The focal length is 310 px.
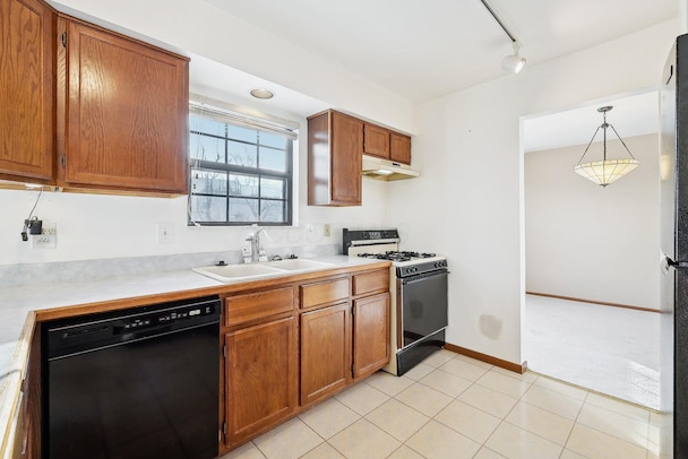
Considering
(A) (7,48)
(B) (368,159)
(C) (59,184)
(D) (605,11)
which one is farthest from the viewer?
(B) (368,159)

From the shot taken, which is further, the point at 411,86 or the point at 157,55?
the point at 411,86

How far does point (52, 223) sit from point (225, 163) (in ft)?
3.70

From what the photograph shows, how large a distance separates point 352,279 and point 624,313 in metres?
4.48

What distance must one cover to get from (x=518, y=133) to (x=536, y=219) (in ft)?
11.4

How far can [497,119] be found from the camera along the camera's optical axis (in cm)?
284

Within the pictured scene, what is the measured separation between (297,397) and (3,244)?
1.79m

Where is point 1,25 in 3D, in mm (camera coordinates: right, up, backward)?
(-1359, 810, -1208)

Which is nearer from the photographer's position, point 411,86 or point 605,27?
point 605,27

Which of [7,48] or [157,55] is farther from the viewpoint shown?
[157,55]

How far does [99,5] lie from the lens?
1.49 metres

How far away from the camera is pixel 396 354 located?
2.63 m

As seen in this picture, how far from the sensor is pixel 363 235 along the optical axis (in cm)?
315

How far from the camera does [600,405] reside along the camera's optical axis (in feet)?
7.34

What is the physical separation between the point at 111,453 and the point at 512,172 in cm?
320

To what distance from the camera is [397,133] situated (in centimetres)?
331

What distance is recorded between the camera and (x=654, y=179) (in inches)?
179

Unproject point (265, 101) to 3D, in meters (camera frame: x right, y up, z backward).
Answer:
(-0.62, 1.01, -2.44)

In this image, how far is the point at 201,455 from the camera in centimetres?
155

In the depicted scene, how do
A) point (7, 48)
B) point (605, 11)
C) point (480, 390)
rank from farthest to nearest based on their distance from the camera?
point (480, 390) > point (605, 11) > point (7, 48)

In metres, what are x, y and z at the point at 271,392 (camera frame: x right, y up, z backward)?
(-0.44, -0.98, -1.85)

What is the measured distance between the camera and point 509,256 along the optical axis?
2765 mm

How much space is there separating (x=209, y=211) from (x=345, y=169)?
118cm
